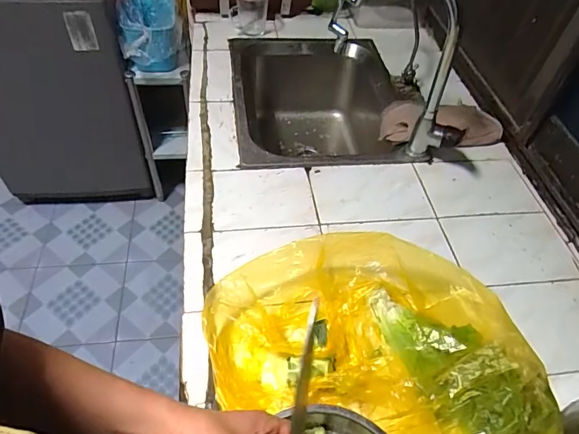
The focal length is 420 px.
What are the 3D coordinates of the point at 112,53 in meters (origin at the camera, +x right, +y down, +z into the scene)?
(-0.482, -0.446, 1.148)

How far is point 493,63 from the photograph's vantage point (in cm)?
102.4

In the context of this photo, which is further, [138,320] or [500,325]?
[138,320]

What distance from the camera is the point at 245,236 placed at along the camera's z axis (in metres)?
0.723

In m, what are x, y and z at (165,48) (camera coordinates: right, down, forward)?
(-0.341, -0.462, 1.154)

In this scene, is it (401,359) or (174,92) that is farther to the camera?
(174,92)

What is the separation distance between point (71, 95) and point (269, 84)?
22.44 inches

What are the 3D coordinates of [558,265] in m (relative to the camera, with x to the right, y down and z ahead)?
(0.461, 0.083, 0.723)

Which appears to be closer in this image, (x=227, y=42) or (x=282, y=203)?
(x=282, y=203)

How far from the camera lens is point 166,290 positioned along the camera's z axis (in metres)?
1.426

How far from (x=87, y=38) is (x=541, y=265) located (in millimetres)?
1165

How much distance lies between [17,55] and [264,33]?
640 mm

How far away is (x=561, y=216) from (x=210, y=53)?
0.862 meters

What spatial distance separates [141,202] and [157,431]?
4.550 feet

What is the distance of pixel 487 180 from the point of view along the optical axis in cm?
85.4

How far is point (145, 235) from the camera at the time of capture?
1.534 m

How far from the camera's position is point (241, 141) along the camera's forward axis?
0.871 m

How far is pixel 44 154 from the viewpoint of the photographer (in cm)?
135.1

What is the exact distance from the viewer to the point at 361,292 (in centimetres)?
62.5

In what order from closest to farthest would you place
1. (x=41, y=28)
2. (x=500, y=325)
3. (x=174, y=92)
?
(x=500, y=325)
(x=41, y=28)
(x=174, y=92)

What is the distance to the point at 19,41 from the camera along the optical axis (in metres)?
1.057

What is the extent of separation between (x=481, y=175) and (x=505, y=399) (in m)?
0.507

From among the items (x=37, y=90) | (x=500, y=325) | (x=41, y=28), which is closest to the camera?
(x=500, y=325)
